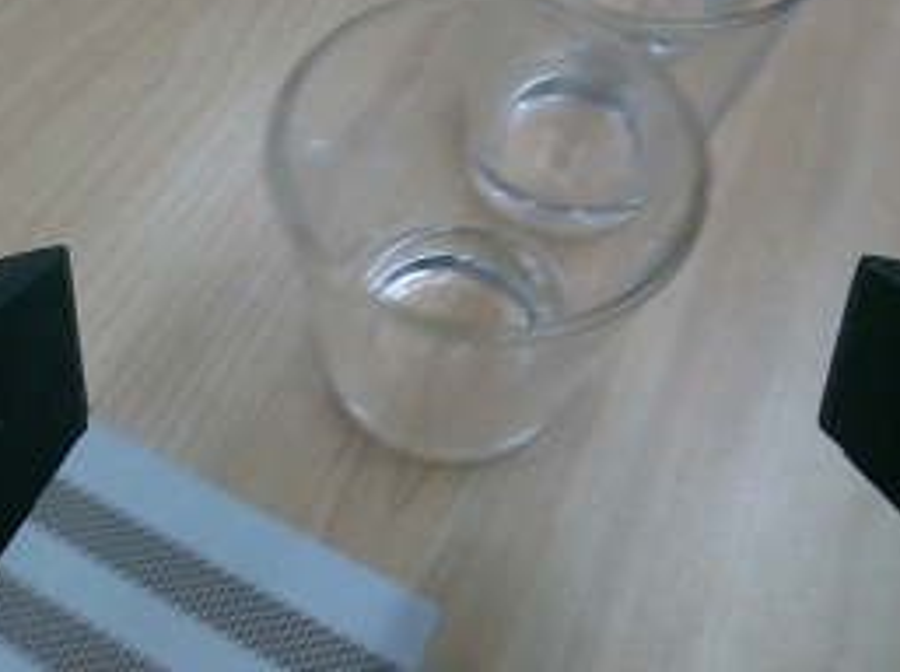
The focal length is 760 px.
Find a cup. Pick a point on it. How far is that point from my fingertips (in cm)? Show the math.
Where the fingertips would meet: at (446, 303), depth ≈ 11.4 cm
Cup: at (488, 152), depth ≈ 20.1 cm
Ahead = object depth - fingertip depth = 20.1 - 11.4 = 8.7 cm
Right of the fingertips ≈ 1.8 cm
Down from the fingertips ≈ -3.4 cm
Distance = √(ahead² + right² + down²) = √(8.7² + 1.8² + (-3.4)²) = 9.5 cm
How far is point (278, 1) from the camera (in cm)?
26.6
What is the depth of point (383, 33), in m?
0.15
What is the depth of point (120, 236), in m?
0.22
